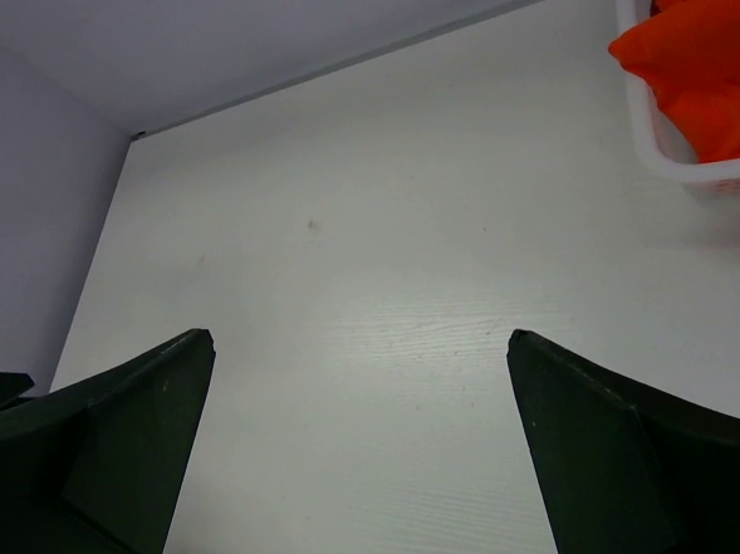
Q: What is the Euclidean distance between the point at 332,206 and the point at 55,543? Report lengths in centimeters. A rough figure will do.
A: 57 cm
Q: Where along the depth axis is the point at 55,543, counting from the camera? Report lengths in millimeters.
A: 75 mm
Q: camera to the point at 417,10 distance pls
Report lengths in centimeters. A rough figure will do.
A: 66 cm
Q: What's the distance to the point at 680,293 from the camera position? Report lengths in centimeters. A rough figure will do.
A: 40 cm
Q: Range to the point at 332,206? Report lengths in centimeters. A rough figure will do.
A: 63 cm
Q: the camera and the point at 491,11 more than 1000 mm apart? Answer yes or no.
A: No
